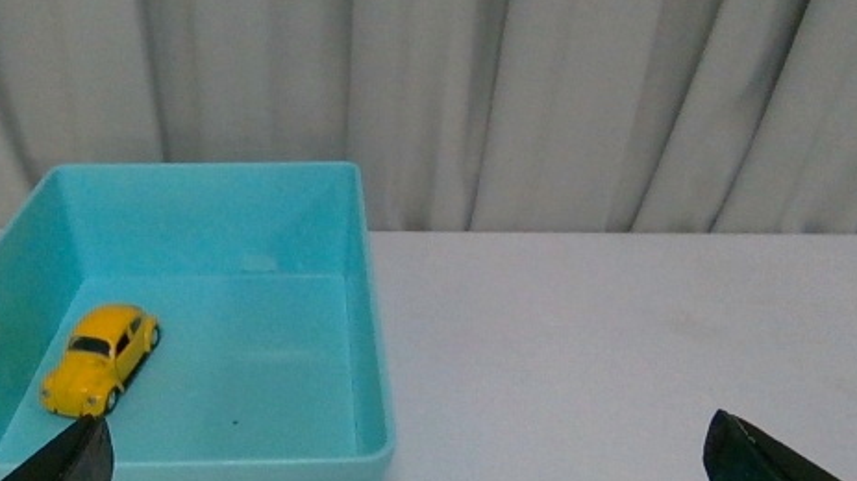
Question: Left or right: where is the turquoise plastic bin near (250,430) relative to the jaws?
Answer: left

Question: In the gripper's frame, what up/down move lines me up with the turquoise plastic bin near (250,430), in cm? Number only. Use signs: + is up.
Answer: -24.9

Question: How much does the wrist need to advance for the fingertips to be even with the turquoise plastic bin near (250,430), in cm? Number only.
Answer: 27.0

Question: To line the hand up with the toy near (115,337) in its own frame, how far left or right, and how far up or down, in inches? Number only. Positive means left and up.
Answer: [5.8, -8.2]

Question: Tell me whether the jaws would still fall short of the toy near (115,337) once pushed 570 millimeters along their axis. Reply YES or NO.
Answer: NO.

